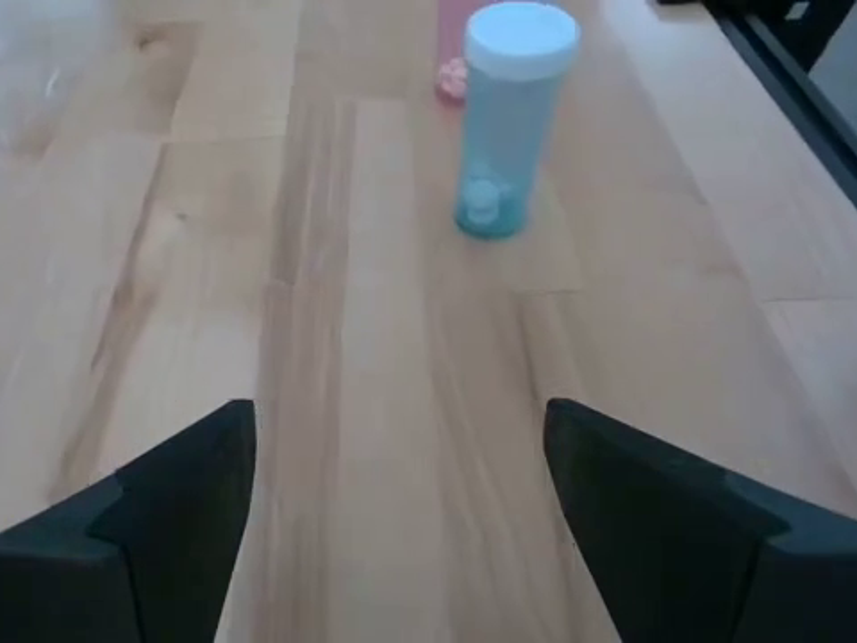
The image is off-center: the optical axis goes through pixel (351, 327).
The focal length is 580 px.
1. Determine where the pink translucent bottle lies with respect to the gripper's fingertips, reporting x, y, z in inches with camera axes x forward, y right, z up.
5.8, 1.4, 5.9
